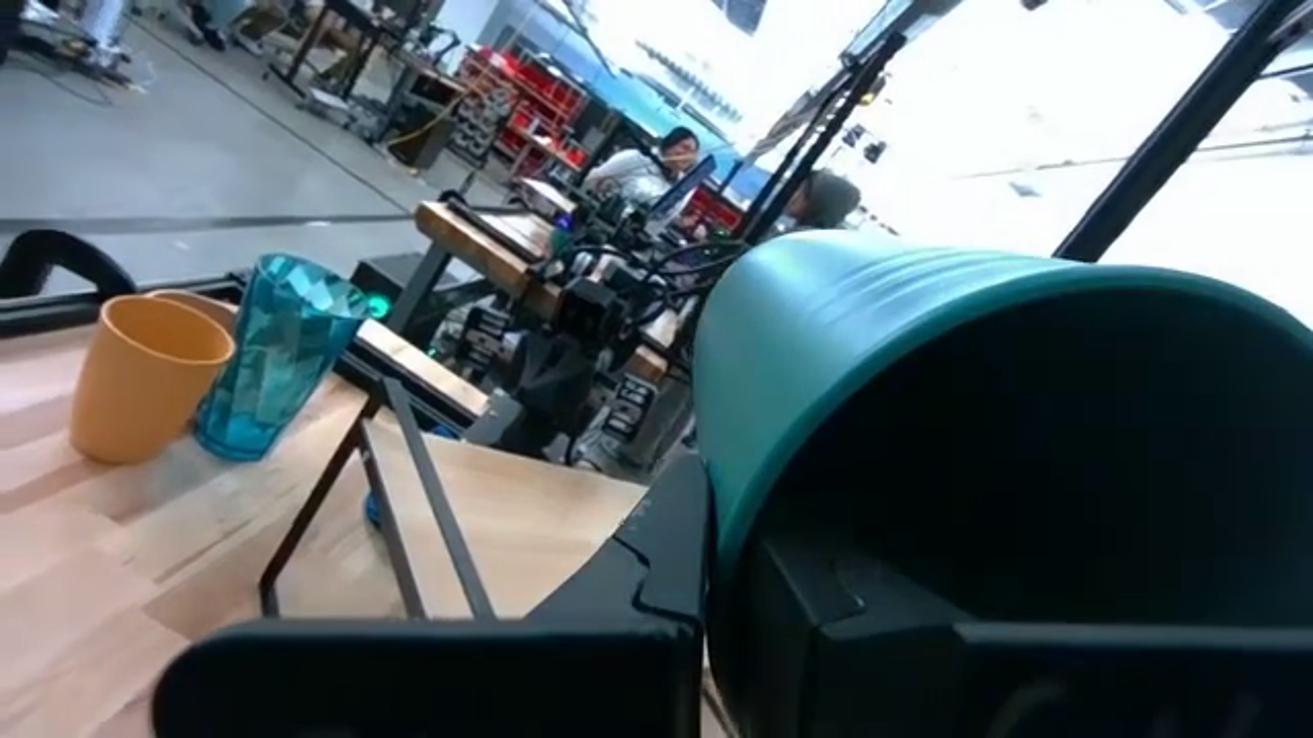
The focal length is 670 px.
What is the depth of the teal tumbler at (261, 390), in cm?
54.4
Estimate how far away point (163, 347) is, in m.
0.487
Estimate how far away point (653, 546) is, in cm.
7.3
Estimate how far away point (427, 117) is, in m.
5.242
